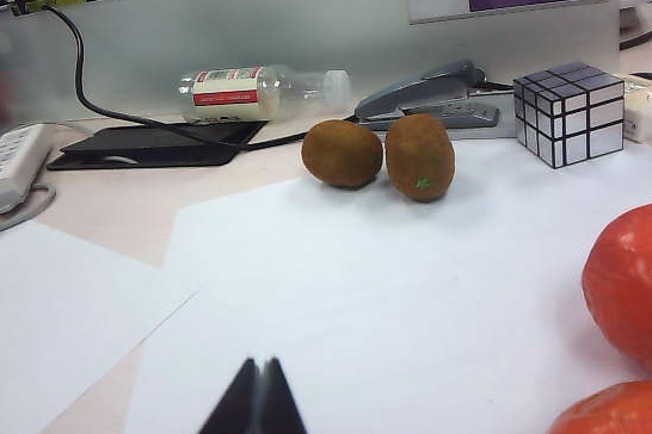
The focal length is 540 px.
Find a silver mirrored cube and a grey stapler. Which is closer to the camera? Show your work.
Silver mirrored cube: pixel (567, 112), depth ≈ 39.9 cm
Grey stapler: pixel (430, 95), depth ≈ 50.9 cm
Comparison: 39.9 < 50.9
Closer: silver mirrored cube
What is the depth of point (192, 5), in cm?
65.6
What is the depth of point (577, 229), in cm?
35.3
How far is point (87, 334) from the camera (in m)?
0.377
